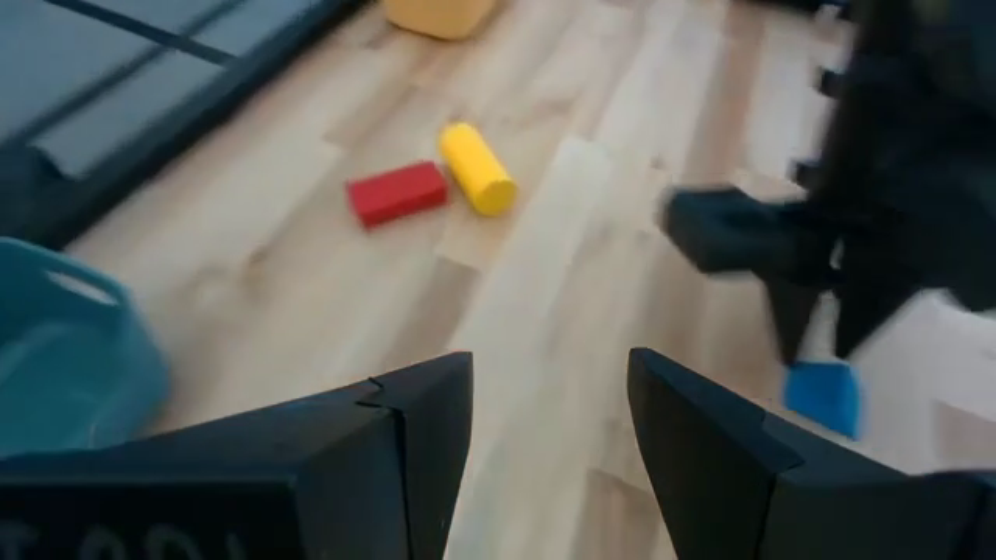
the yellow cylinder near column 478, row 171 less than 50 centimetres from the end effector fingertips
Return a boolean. true
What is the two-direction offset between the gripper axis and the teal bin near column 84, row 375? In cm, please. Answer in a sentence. The sideways and vertical offset from the gripper's axis to the teal bin near column 84, row 375 is 21.7 centimetres to the left and 7.1 centimetres down.
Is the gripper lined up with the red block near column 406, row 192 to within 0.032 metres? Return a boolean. false
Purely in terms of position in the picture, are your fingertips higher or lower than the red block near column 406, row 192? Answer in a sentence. In the picture, the fingertips appear lower than the red block near column 406, row 192.
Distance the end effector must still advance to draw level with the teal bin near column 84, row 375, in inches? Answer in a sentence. The approach-axis offset between the TCP and the teal bin near column 84, row 375 is 4.7 inches.
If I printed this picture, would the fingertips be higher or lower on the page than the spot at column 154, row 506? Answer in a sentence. In the picture, the fingertips appear higher than the spot at column 154, row 506.
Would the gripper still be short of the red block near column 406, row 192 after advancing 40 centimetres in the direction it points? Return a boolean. false
